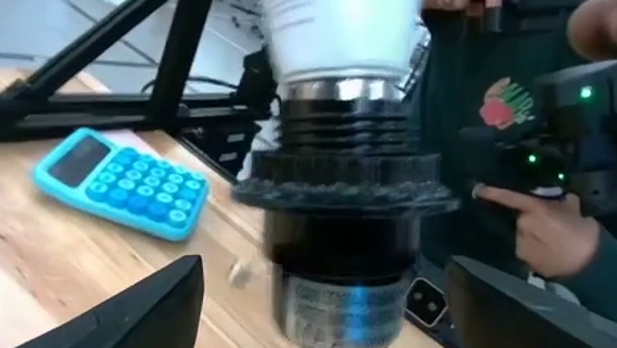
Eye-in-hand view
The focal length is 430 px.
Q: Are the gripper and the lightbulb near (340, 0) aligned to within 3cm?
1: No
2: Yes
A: 1
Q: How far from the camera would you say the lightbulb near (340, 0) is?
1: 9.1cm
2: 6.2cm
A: 1
